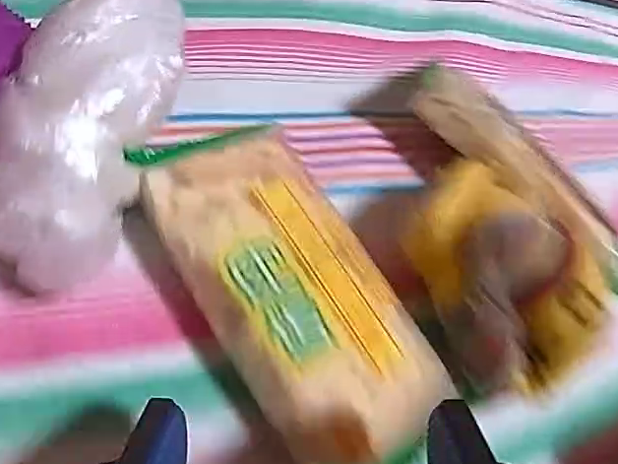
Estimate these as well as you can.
Please tell me how long the cracker packet is. A rough figure will do.
97 millimeters
